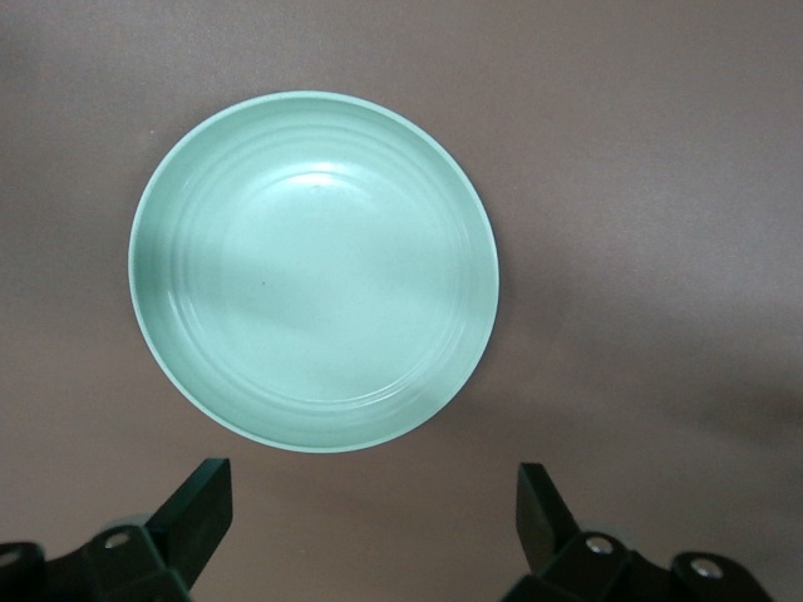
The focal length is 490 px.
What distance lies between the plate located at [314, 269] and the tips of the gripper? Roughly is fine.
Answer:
about 15 cm
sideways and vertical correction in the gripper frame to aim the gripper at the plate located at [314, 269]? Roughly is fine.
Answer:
4 cm left / 7 cm up
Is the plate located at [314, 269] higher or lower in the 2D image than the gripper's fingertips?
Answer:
higher
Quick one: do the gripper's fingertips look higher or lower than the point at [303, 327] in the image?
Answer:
lower
